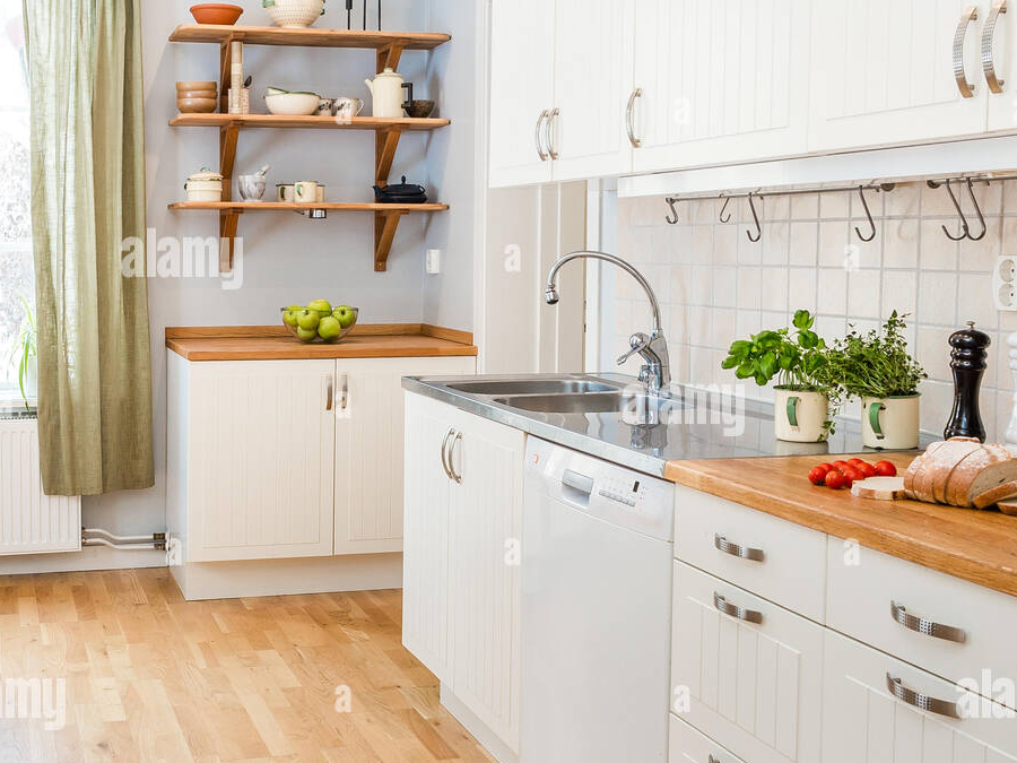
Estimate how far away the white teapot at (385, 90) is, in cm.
583.6
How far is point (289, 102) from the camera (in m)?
5.74
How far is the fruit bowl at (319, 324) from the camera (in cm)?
567.2
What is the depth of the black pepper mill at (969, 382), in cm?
260.5
